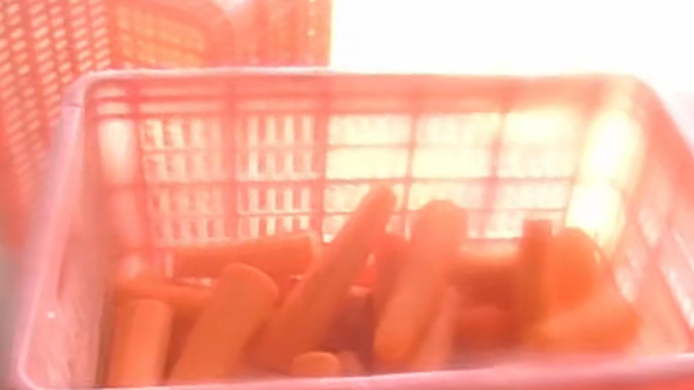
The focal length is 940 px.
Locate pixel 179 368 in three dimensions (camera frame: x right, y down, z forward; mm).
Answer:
(-137, 142, 770)

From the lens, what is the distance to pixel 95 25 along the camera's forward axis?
49.06 inches

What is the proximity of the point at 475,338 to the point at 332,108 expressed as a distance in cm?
22.9

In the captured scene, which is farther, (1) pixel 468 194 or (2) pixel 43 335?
(1) pixel 468 194

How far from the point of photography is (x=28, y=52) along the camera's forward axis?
112.8cm

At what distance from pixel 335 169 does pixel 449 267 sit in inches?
5.30

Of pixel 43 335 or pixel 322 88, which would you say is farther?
pixel 322 88

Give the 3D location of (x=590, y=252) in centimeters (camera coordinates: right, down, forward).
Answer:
(23.5, 5.6, 90.5)

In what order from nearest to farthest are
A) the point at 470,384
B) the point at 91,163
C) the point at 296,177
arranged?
1. the point at 470,384
2. the point at 91,163
3. the point at 296,177

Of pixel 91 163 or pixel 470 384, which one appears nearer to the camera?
pixel 470 384

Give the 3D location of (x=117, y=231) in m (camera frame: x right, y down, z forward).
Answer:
(-0.202, 0.033, 0.835)

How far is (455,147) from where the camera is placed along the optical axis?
85.1cm

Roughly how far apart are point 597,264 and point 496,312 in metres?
0.160

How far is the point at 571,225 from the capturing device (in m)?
0.905

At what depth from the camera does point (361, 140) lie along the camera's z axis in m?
0.829

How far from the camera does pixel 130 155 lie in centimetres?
81.3

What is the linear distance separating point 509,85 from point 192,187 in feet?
0.955

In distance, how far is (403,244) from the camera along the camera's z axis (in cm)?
84.0

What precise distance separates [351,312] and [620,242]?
0.869 ft

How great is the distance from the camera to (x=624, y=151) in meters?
0.858

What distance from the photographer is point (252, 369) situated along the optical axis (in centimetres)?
79.1

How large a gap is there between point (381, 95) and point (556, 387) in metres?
0.317

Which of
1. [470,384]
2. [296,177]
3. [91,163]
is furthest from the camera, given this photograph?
[296,177]
